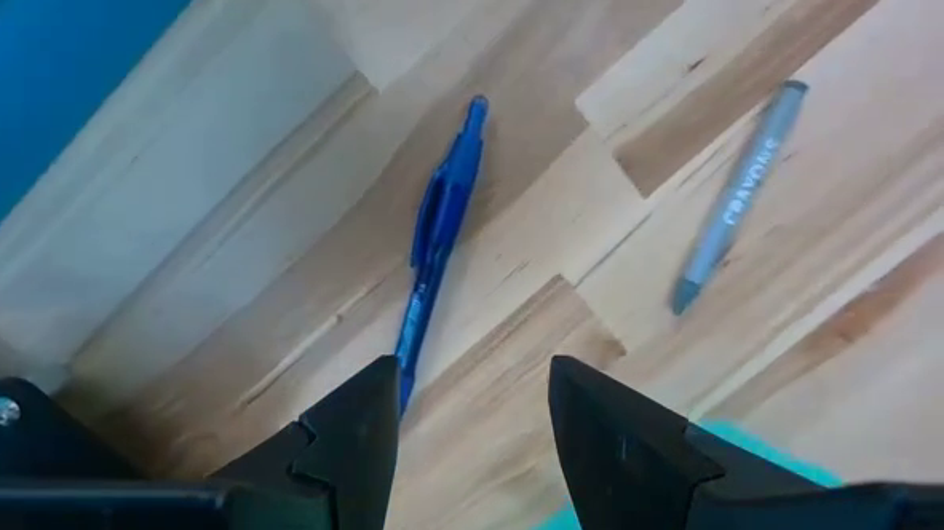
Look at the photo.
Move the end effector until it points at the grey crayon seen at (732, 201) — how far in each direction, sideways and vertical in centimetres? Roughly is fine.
right 10 centimetres; up 2 centimetres
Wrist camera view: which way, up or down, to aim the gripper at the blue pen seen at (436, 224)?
up
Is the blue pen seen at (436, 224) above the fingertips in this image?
yes
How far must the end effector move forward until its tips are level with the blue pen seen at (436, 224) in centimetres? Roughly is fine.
8 centimetres
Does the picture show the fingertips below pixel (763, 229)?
yes
